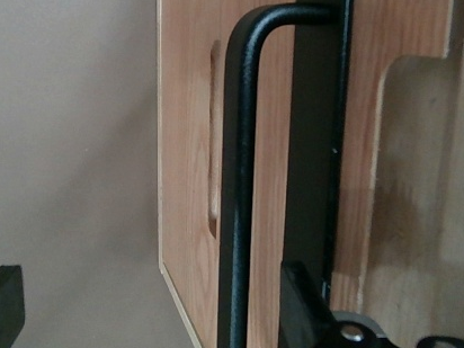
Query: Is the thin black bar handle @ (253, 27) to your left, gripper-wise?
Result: No
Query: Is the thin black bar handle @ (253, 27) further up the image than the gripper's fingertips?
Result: Yes
